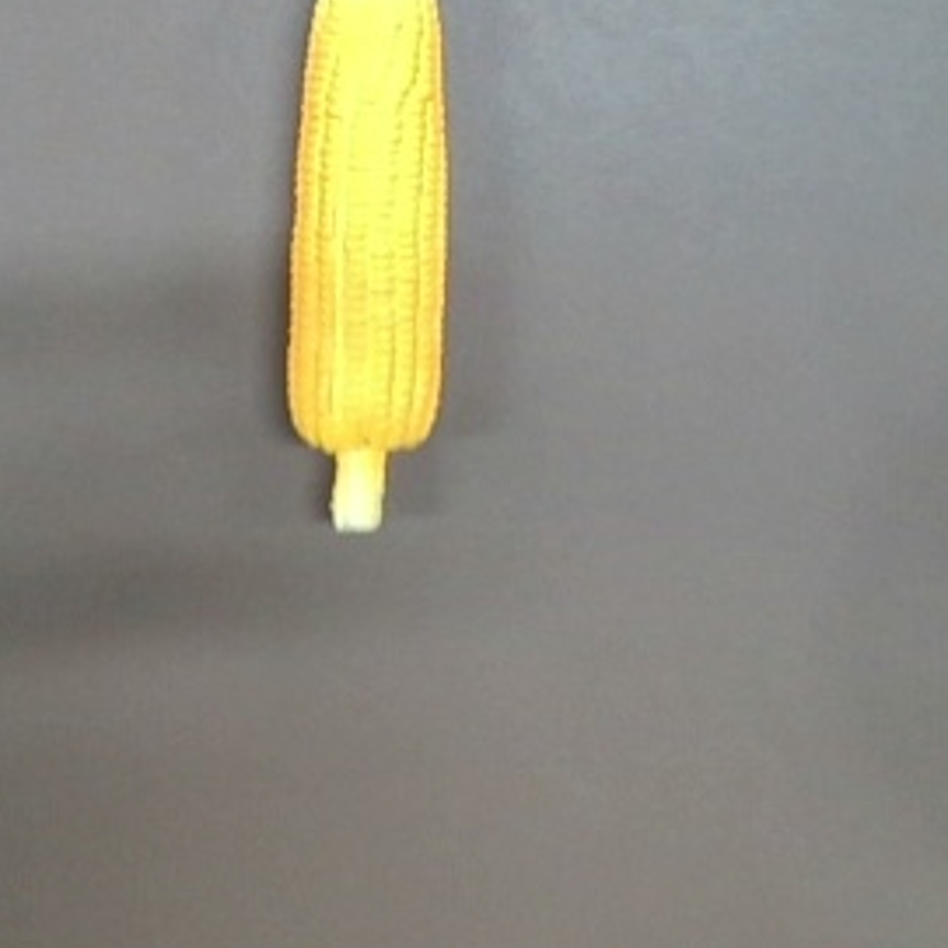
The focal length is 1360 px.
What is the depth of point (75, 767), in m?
0.513
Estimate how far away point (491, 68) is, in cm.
44.3
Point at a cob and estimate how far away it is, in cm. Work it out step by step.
Pixel: (372, 106)
Endpoints: (300, 197), (447, 202)
Apparent size = √((447 − 300)² + (202 − 197)²) = 147 px
True size ≈ 4.6 cm
Distance = focal length × true size ÷ apparent size = 1360 × 4.6 ÷ 147 = 42.6 cm
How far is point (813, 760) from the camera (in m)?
0.504
